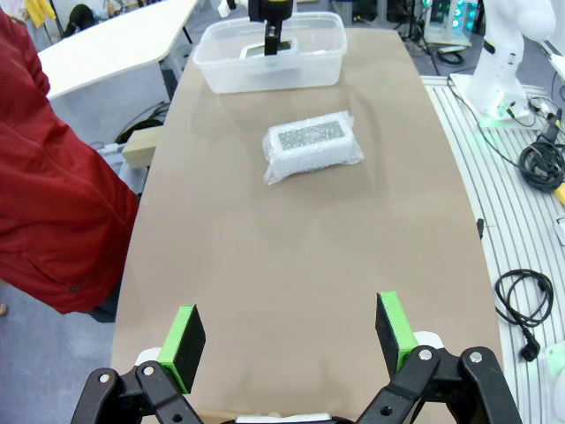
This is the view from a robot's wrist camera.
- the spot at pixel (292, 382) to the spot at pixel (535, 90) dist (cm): 122.6
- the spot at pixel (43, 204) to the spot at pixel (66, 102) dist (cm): 275.1
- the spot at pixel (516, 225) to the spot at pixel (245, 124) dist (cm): 64.4
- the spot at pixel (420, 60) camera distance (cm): 207.1
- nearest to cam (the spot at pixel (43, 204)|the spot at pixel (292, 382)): spot at pixel (292, 382)
